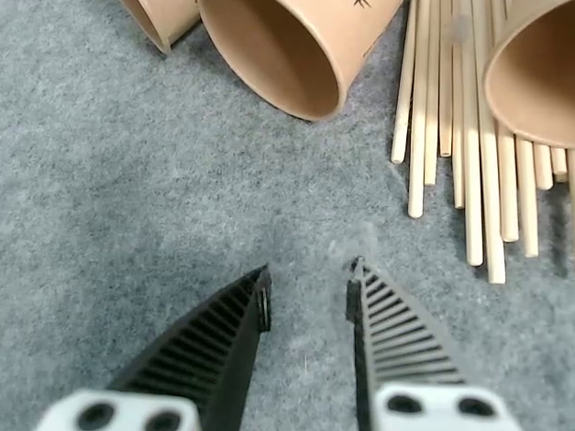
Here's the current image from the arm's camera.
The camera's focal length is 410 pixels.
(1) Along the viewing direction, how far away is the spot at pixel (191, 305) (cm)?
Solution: 18.8 cm.
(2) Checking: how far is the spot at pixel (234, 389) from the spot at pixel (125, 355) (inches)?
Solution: 4.4 in.
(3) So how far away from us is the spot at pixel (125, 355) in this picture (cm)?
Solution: 18.9 cm.
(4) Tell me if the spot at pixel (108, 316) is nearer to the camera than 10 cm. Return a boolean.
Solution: False
